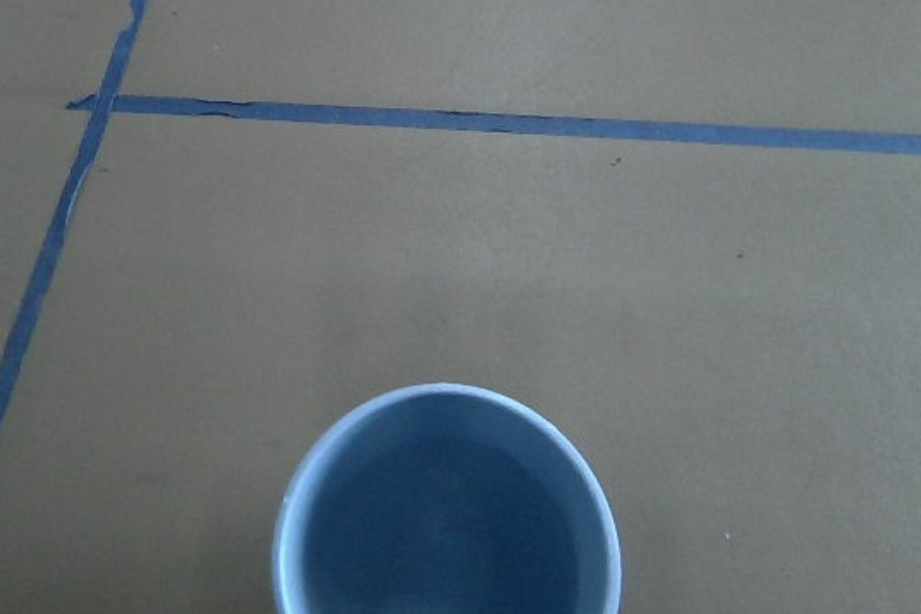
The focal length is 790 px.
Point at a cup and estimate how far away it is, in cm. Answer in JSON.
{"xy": [447, 530], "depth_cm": 26.5}
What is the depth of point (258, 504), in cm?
29.2
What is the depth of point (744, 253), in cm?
32.6
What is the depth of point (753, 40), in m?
0.375
